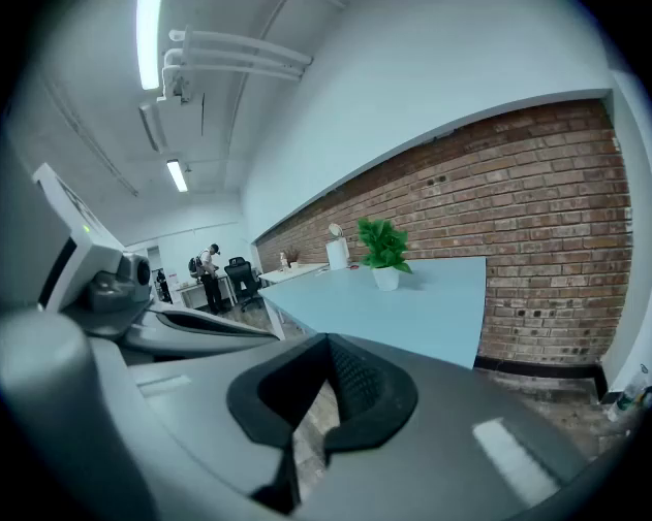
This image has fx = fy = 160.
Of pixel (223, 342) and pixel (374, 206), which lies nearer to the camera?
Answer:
pixel (223, 342)
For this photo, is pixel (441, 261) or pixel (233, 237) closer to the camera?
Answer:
pixel (441, 261)
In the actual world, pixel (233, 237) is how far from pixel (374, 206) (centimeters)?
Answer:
391.2 cm
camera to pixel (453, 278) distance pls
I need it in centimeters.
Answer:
48.4 cm
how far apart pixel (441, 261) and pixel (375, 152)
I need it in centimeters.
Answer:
72.3 cm
